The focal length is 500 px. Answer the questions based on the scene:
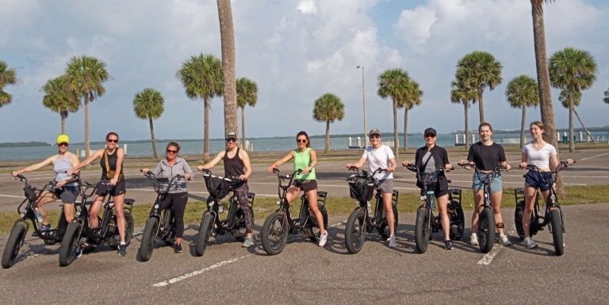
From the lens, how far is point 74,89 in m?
36.8

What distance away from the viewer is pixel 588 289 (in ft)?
17.4

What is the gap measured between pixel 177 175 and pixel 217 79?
37557mm

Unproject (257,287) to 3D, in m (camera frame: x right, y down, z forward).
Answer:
(-0.54, 1.55, 5.69)

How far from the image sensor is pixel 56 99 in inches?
1827

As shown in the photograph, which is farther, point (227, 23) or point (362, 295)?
point (227, 23)

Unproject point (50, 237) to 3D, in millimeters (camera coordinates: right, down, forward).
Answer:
(-3692, 1227, 7223)

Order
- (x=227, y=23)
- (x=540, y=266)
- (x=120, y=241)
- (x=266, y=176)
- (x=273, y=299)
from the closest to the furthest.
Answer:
(x=273, y=299)
(x=540, y=266)
(x=120, y=241)
(x=227, y=23)
(x=266, y=176)

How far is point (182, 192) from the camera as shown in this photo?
748 centimetres

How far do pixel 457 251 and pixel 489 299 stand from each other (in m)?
2.22

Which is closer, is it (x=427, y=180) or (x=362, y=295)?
(x=362, y=295)

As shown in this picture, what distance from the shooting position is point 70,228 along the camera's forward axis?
22.4 ft

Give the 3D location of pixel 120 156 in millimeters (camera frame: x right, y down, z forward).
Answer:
(-2727, 53, 7387)

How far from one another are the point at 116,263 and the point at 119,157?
1.53 m

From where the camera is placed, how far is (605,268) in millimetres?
6137

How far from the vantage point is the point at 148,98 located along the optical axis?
2388 inches

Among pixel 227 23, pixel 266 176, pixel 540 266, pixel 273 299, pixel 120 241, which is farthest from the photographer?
pixel 266 176

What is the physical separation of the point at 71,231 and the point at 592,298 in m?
6.39

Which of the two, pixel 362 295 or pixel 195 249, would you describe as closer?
pixel 362 295

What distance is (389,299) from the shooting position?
204 inches

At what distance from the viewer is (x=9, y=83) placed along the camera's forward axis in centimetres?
3931

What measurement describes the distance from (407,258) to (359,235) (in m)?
0.81

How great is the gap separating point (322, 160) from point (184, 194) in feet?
106
